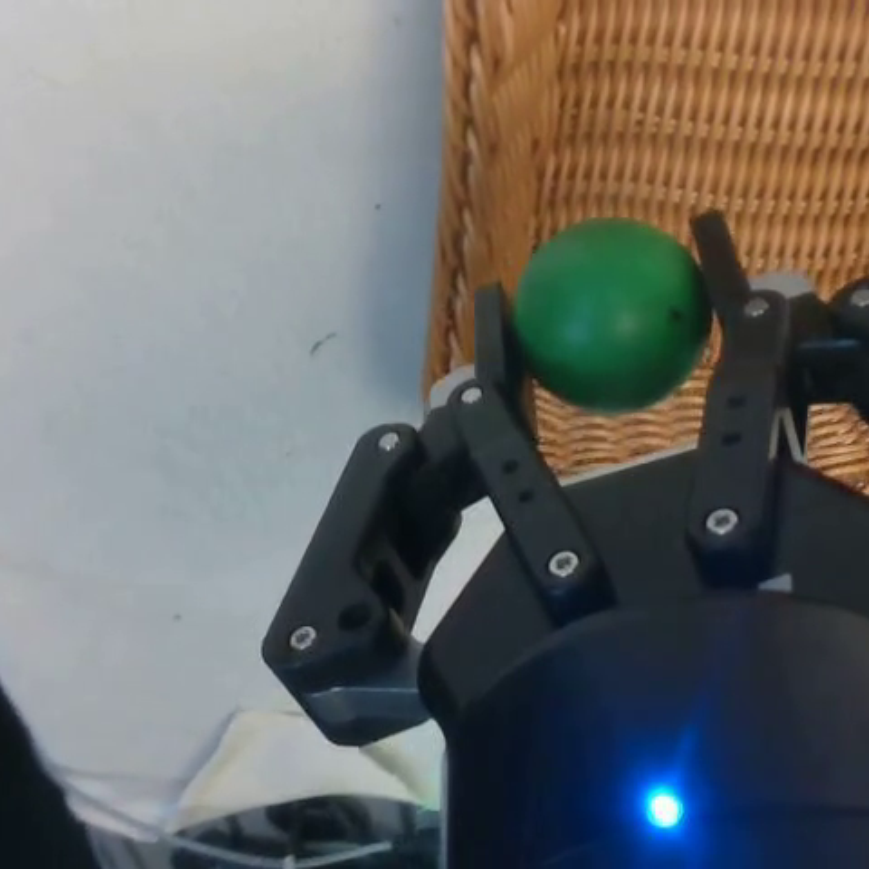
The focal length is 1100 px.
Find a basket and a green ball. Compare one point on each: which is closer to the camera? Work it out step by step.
Basket: at (862, 136), depth ≈ 36.9 cm
Green ball: at (612, 312), depth ≈ 19.4 cm
Compare the depths: 19.4 < 36.9
Closer: green ball
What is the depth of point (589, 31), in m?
0.345
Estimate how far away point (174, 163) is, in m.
0.399
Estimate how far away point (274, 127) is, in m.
0.387
